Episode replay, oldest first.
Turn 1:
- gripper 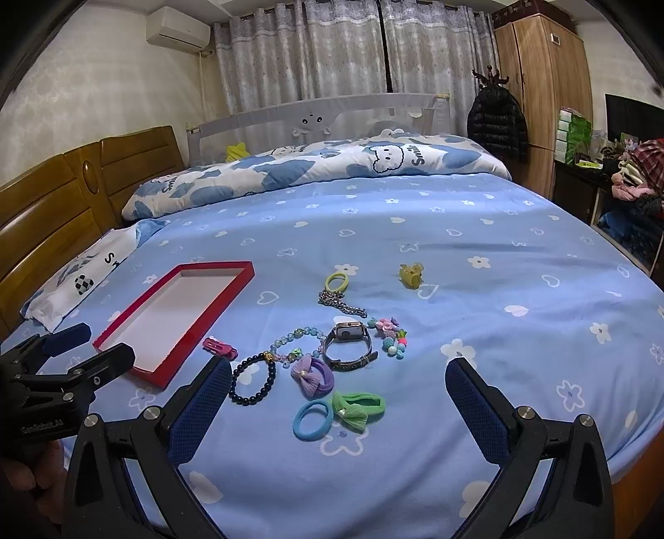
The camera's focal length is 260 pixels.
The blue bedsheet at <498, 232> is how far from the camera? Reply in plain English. The blue bedsheet at <498, 232> is at a depth of 51 cm.
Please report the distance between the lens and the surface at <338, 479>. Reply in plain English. Relative to the camera, the surface at <338, 479> sits at a depth of 16 cm.
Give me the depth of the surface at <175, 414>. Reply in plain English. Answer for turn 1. By my estimate, the surface at <175, 414> is 6 cm from the camera.
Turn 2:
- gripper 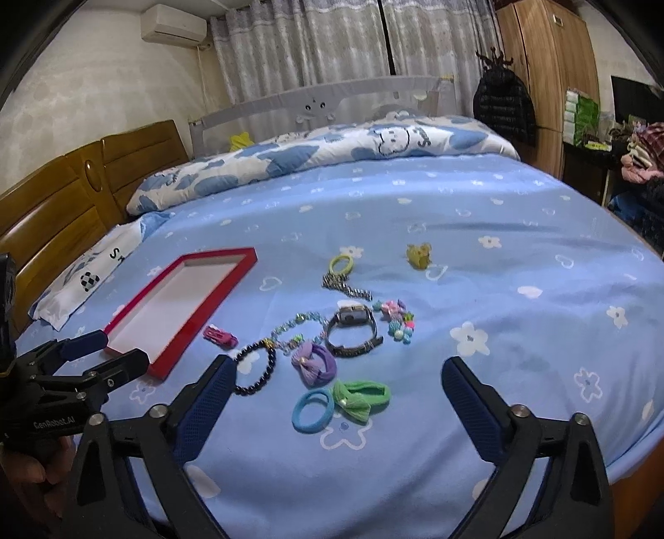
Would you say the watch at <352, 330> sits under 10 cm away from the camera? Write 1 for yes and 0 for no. 0
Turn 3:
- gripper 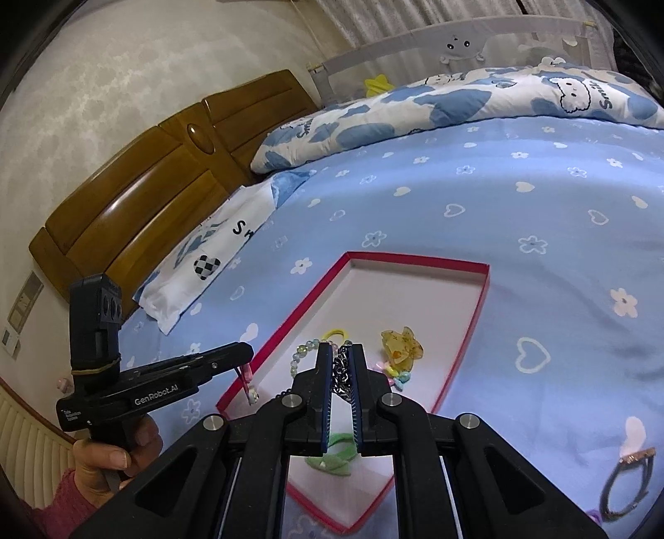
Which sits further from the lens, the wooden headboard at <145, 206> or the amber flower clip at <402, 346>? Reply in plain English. Between the amber flower clip at <402, 346> and the wooden headboard at <145, 206>, the object deeper in the scene is the wooden headboard.
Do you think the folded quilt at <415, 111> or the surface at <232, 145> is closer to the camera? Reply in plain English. Measured from the camera, the closer of the folded quilt at <415, 111> and the surface at <232, 145> is the folded quilt at <415, 111>.
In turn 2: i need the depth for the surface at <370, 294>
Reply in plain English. The range from the camera to the surface at <370, 294> is 33 cm.
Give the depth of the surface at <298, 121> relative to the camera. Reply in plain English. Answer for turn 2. The depth of the surface at <298, 121> is 144 cm.
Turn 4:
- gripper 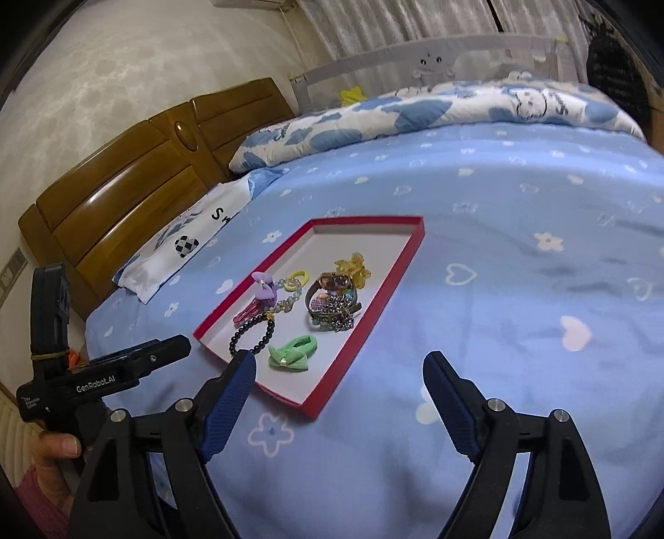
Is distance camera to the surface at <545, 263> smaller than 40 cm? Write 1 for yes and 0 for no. 1
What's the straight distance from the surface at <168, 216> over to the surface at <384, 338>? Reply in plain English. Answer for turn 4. Measured point to point, the surface at <168, 216> and the surface at <384, 338> are 107 cm apart.
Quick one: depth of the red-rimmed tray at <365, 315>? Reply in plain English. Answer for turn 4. The distance between the lens and the red-rimmed tray at <365, 315> is 23 cm.
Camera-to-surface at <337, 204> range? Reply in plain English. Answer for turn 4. The surface at <337, 204> appears at a camera distance of 51 cm.
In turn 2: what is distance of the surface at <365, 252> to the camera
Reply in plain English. From where the picture was taken, the surface at <365, 252> is about 42 cm away.
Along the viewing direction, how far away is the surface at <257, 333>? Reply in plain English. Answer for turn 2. The surface at <257, 333> is at a depth of 30 cm.
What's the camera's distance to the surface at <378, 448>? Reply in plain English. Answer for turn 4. Seen from the camera, the surface at <378, 448> lies at a depth of 16 cm.
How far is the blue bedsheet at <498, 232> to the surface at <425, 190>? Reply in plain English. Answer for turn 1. Going straight from the blue bedsheet at <498, 232> to the surface at <425, 190> covers 38 cm.
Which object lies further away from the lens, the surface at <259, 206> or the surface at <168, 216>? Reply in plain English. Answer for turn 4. Depth comparison of the surface at <259, 206> and the surface at <168, 216>: the farther is the surface at <168, 216>.
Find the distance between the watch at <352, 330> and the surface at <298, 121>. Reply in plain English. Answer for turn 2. The straight-line distance between the watch at <352, 330> and the surface at <298, 121> is 164 cm.
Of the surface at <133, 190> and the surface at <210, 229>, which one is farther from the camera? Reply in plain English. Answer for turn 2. Of the two, the surface at <210, 229> and the surface at <133, 190>, the farther is the surface at <133, 190>.
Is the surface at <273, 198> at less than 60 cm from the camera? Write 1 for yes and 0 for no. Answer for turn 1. 0
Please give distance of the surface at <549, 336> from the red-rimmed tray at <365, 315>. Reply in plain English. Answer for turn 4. The distance from the surface at <549, 336> to the red-rimmed tray at <365, 315> is 17 cm.
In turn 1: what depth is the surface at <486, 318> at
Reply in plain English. Measured from the camera, the surface at <486, 318> is 29 cm away.
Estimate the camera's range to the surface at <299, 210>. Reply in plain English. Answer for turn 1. The camera sees the surface at <299, 210> at a depth of 75 cm.
